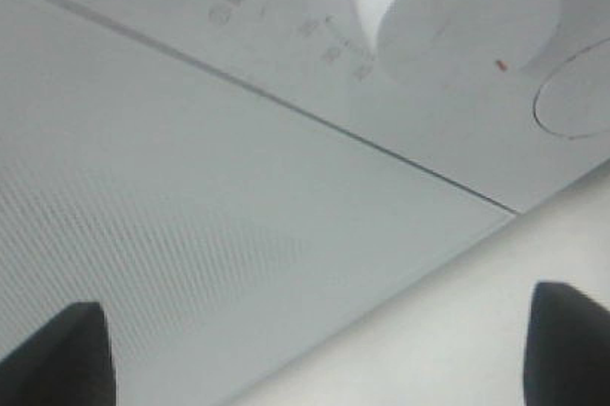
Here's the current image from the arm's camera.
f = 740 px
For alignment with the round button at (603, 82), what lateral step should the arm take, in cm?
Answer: 7.3 to the right
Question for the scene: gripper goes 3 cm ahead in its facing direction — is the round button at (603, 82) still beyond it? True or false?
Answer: true
